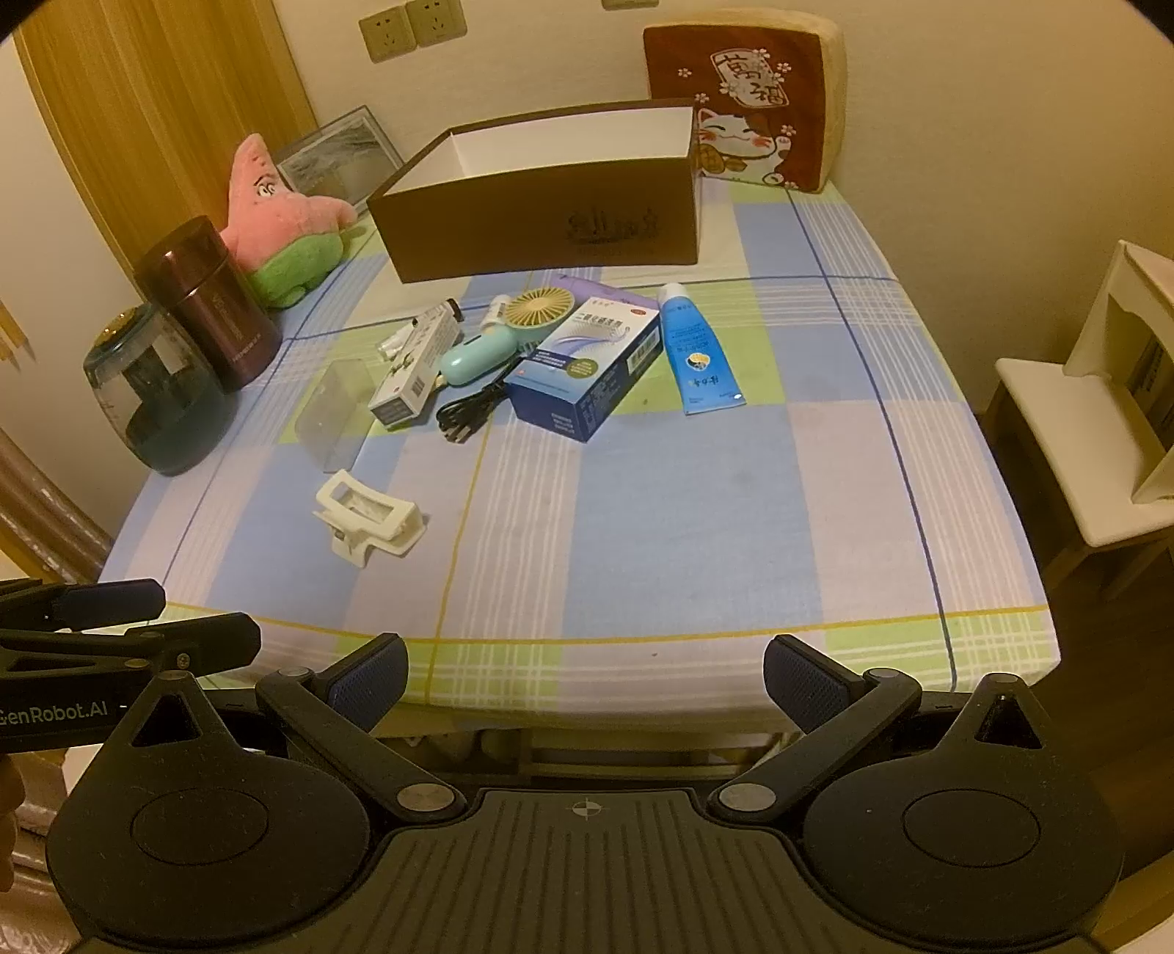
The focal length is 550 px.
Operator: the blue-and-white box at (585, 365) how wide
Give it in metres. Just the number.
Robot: 0.07
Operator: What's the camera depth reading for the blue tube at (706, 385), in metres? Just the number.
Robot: 0.40
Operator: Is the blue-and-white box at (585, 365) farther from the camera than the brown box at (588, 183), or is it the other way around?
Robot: brown box
